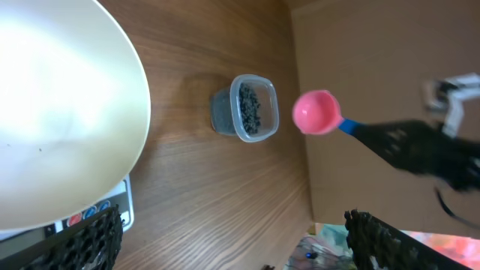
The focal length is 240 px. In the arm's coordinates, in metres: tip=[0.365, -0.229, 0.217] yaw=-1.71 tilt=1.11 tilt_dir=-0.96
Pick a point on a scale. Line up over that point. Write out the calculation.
Scale: pixel (16, 240)
Going straight down, the gripper lands at: (83, 203)
Error right in the image ~ -0.011 m
Error up in the image ~ -0.033 m
Image right, in the arm's axes = (cos(yaw), sin(yaw)) = (cos(-1.71), sin(-1.71)) = (-0.139, -0.990)
Image up, in the arm's axes = (-sin(yaw), cos(yaw)) = (0.990, -0.139)
Move = error right * image right + error up * image up = -0.011 * (-0.139, -0.990) + (-0.033) * (0.990, -0.139) = (-0.031, 0.015) m
New position = tip + move = (0.365, -0.229) + (-0.031, 0.015) = (0.334, -0.214) m
Length of the move = sqrt((-0.031)**2 + 0.015**2) = 0.034 m
Already lined up (within 0.02 m)? 0.034 >= 0.02, so no
